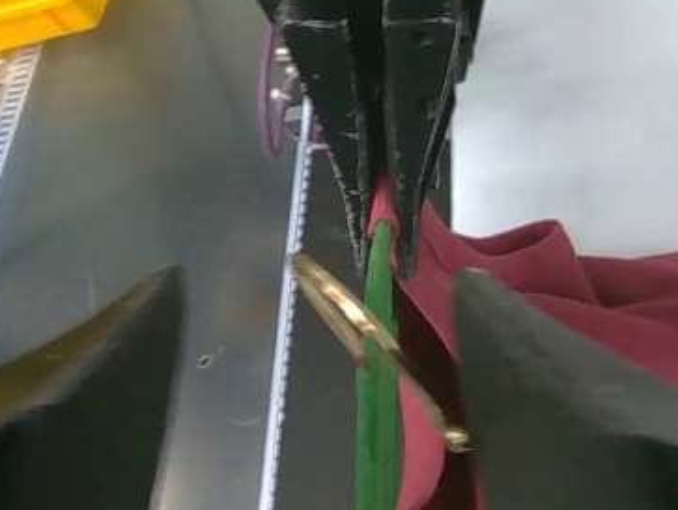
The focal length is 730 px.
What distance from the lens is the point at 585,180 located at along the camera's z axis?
1.698 feet

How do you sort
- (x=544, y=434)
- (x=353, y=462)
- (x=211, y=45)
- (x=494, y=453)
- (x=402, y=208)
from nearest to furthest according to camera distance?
(x=544, y=434) → (x=494, y=453) → (x=402, y=208) → (x=353, y=462) → (x=211, y=45)

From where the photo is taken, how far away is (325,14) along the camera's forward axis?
217 millimetres

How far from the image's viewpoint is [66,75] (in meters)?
0.774

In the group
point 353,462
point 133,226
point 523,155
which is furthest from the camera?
point 133,226

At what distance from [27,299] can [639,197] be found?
0.522m

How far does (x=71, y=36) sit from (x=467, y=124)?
48.3 cm

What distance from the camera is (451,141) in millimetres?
570

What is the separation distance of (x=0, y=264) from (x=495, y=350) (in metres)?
0.679

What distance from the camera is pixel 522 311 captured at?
0.383 ft

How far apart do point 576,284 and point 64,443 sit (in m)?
0.402

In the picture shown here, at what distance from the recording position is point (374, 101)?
251 mm

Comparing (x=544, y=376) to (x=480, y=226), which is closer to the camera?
(x=544, y=376)

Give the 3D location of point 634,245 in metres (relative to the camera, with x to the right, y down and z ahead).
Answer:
(0.195, -0.007, 0.488)

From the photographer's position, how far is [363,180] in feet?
0.878

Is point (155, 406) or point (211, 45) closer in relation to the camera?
point (155, 406)

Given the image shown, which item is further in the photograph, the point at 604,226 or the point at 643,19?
the point at 643,19

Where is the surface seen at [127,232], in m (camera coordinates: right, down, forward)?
(-0.189, -0.021, 0.652)

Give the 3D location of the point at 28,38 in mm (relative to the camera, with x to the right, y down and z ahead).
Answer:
(-336, -234, 765)

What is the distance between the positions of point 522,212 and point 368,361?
1.096 feet

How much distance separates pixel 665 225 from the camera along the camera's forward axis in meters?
0.485

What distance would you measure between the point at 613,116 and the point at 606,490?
1.658 ft

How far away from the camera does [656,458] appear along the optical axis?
0.059 meters
